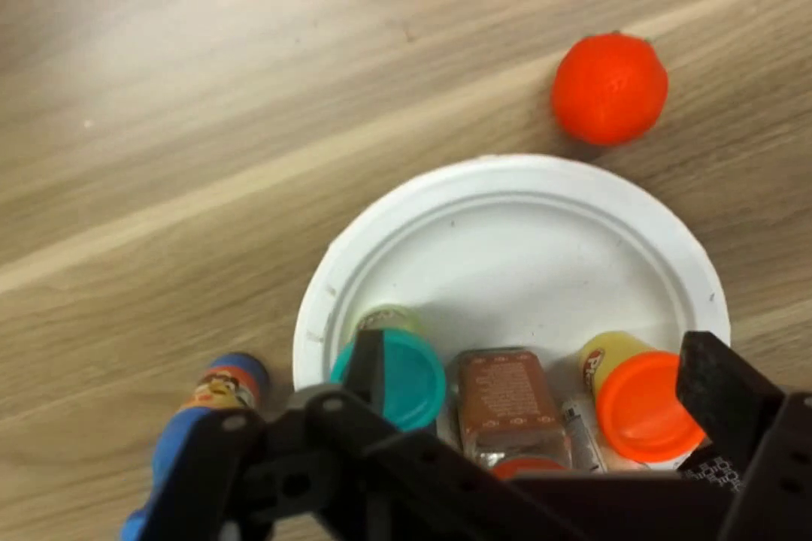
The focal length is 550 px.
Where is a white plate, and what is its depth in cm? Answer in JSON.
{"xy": [535, 256], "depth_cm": 27.6}
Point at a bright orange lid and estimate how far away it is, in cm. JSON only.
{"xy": [649, 427], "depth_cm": 23.8}
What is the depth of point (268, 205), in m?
0.268
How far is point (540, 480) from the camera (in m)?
0.094
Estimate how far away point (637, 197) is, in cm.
24.8
